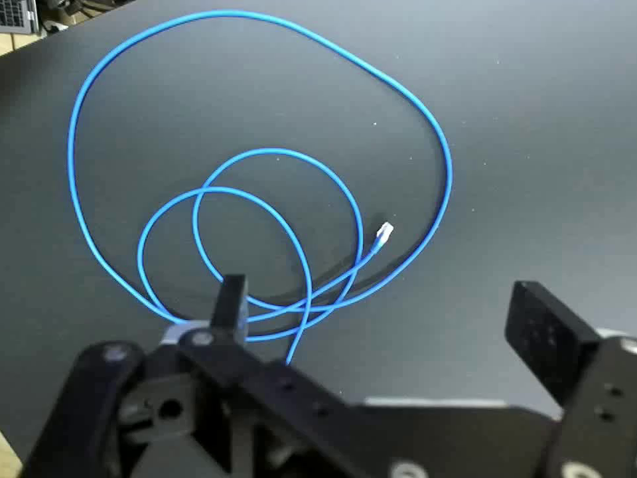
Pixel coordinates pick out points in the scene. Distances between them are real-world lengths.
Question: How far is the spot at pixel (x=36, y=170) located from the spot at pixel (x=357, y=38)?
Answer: 16.6 inches

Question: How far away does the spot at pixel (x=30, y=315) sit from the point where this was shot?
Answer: 26.4 inches

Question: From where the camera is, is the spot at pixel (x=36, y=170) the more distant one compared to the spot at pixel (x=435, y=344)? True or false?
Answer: false

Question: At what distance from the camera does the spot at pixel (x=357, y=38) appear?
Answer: 21.2 inches

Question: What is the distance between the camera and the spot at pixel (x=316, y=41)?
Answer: 21.2 inches

